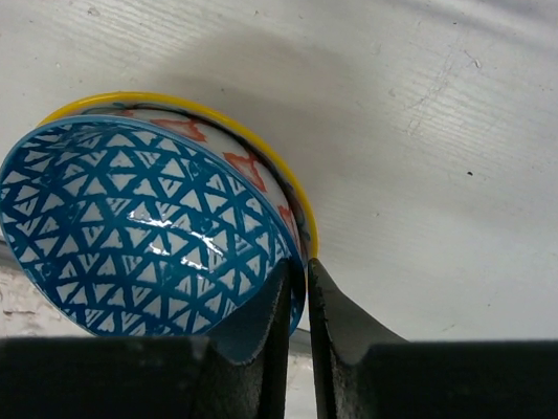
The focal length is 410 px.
Quick one: depth of point (481, 18), in mm? Return JSON.

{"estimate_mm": 153}

Depth to point (411, 288), please. (in mm) Return JSON.

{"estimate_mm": 228}

From the camera, how far is point (387, 129), in mm? Return JSON.

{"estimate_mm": 183}

Point (12, 261) — depth, in mm? Return JSON.

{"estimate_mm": 268}

Tell me the distance between the camera and point (169, 282). (in mm) Return JSON.

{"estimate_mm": 189}

I'd like to know the distance between point (169, 282) and point (411, 288). (in mm) Return JSON.

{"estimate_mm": 131}

